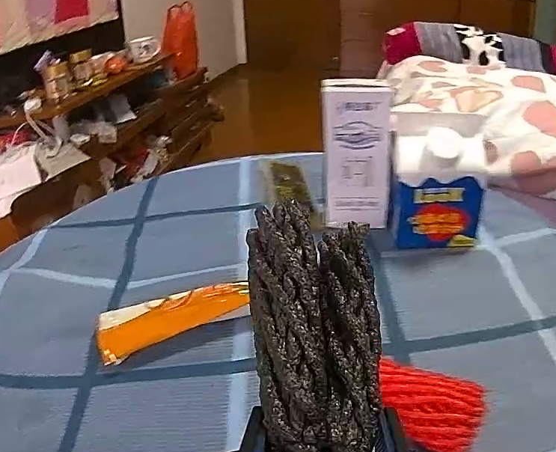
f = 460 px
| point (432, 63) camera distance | 1404 mm. |
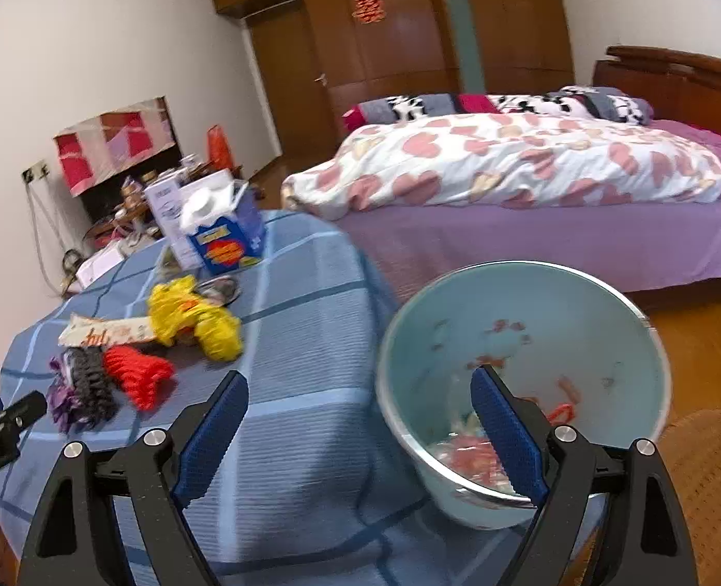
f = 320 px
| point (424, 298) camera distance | 268 mm. |
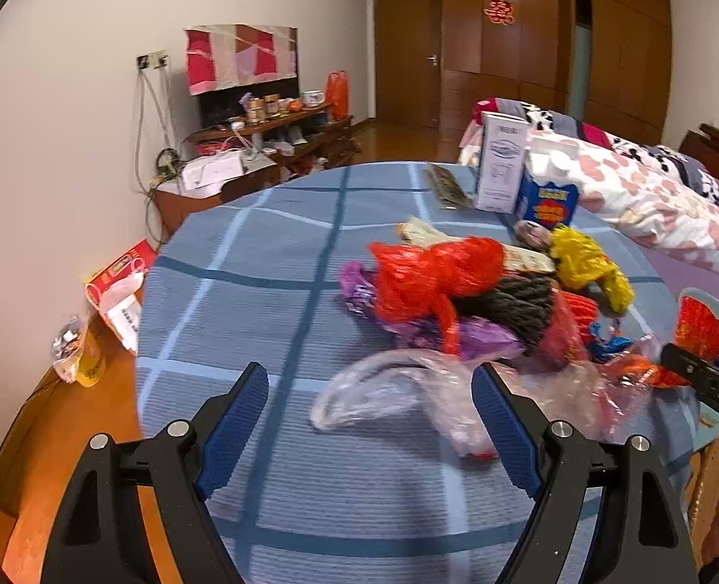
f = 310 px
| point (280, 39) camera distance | 1388 mm. |
